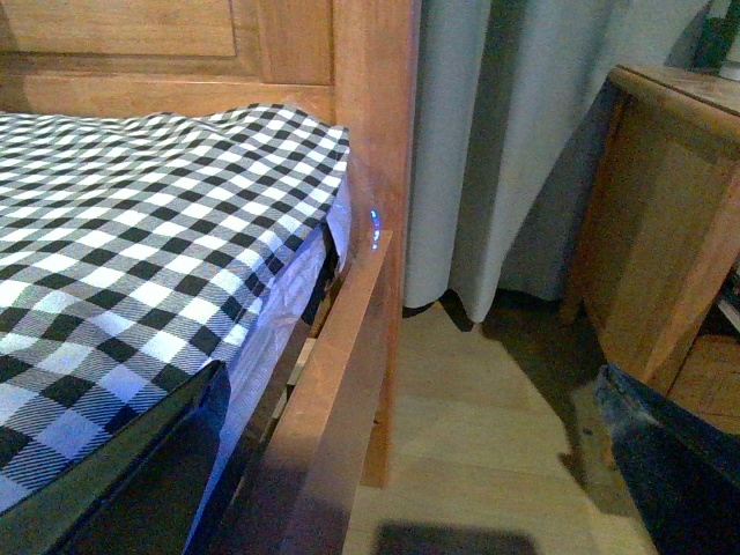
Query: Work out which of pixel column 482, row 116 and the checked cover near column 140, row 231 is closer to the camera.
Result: the checked cover near column 140, row 231
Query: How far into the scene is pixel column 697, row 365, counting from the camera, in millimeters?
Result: around 534 millimeters
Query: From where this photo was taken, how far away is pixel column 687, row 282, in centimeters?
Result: around 48 centimeters
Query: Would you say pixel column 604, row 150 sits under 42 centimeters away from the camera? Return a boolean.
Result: false
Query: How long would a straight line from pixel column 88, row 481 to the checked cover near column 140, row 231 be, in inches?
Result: around 7 inches
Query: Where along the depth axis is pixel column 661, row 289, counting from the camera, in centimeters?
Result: around 54 centimeters
